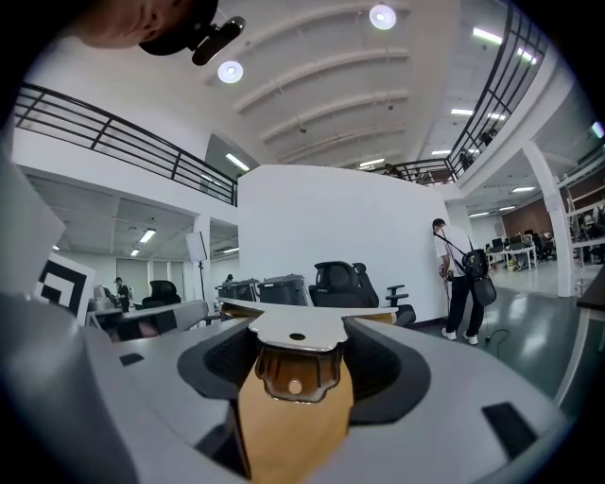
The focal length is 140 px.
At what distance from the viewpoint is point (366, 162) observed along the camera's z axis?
6.455 metres

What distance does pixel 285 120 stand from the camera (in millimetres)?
4379

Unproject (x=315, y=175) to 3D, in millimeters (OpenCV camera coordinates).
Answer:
(291, -1446, 2677)

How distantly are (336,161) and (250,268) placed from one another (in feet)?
22.476

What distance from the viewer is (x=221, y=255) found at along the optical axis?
622.4 cm

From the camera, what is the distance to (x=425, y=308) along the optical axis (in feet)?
5.677

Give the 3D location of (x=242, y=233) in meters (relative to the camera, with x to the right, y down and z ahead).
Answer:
(-1.362, -0.315, 3.200)

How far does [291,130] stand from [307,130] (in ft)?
2.173

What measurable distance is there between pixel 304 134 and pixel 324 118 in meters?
1.054

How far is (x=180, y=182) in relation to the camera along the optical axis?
209.4cm

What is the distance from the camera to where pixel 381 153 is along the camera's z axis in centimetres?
615.7

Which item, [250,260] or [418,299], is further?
[250,260]

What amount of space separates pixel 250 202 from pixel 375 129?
20.290ft

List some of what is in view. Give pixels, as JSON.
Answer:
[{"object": "person", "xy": [459, 274]}]

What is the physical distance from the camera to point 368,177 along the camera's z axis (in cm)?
230.3

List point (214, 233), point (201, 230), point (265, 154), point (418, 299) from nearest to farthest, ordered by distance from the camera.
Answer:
1. point (418, 299)
2. point (201, 230)
3. point (214, 233)
4. point (265, 154)

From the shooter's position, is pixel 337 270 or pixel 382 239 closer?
pixel 337 270

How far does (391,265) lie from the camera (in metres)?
2.029
